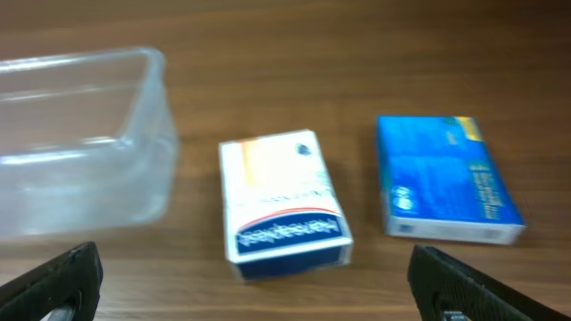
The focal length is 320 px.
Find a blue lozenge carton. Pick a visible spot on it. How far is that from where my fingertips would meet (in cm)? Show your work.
Where the fingertips would meet: pixel (263, 259), depth ≈ 9.5 cm
Blue lozenge carton: pixel (287, 232), depth ≈ 21.1 cm
Ahead = object depth - fingertip depth = 21.1 - 9.5 = 11.6 cm
Right of the fingertips ≈ 1.6 cm
Down from the fingertips ≈ 2.5 cm
Total distance = √(ahead² + right² + down²) = √(11.6² + 1.6² + 2.5²) = 12.0 cm
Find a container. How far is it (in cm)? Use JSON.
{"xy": [64, 134], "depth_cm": 37.2}
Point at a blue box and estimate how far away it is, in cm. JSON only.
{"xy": [446, 200], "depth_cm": 22.6}
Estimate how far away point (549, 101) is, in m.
0.332
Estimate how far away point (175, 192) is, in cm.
29.4
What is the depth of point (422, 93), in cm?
35.9
